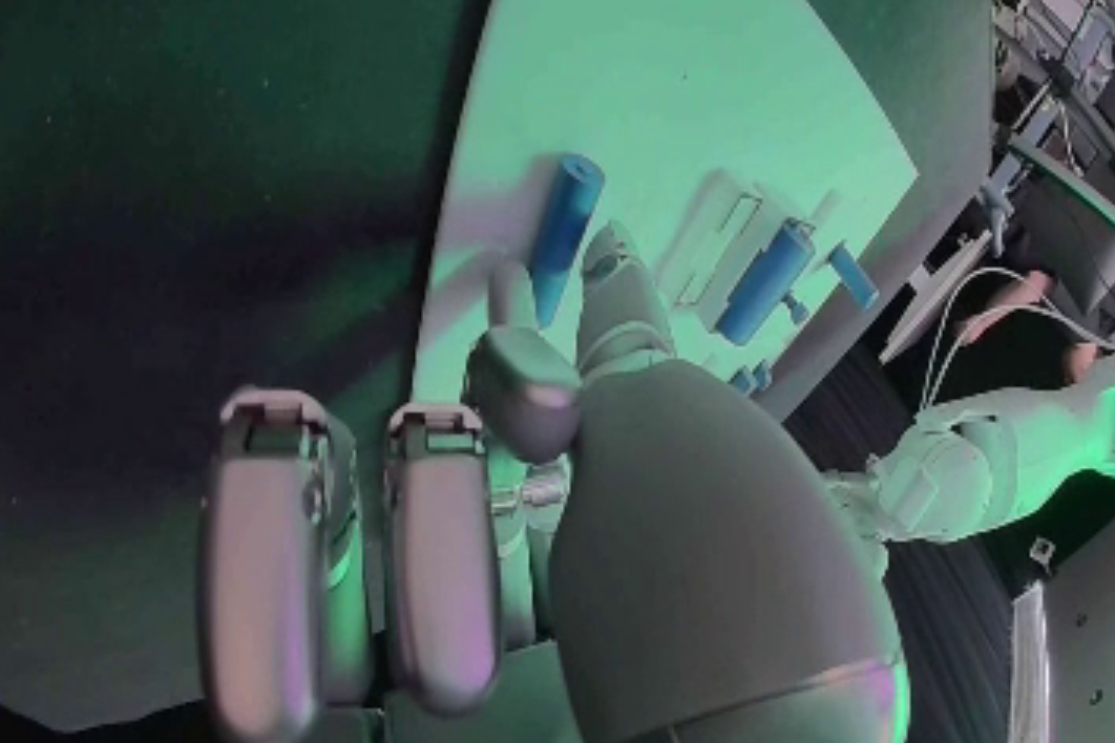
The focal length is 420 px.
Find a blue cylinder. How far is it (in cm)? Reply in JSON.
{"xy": [770, 278], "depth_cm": 19.5}
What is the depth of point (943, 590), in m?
1.483
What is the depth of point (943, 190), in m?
0.384
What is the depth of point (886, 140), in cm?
22.1
